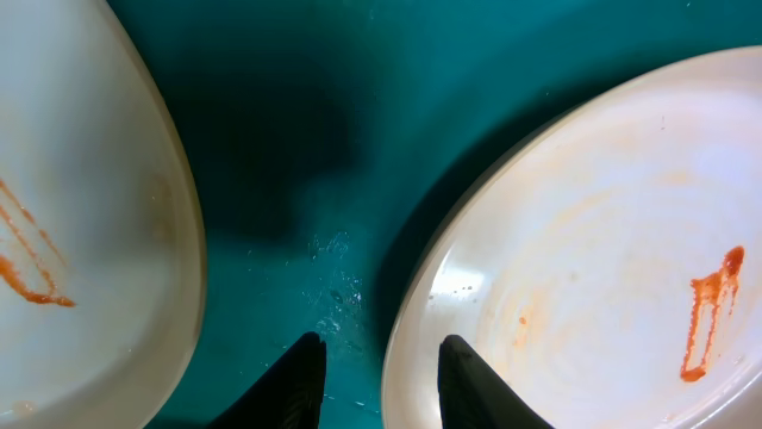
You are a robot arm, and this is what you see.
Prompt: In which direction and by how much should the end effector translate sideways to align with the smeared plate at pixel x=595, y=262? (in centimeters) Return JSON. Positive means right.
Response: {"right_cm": 7.2}

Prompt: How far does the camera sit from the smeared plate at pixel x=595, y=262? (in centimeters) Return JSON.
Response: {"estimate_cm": 12.9}

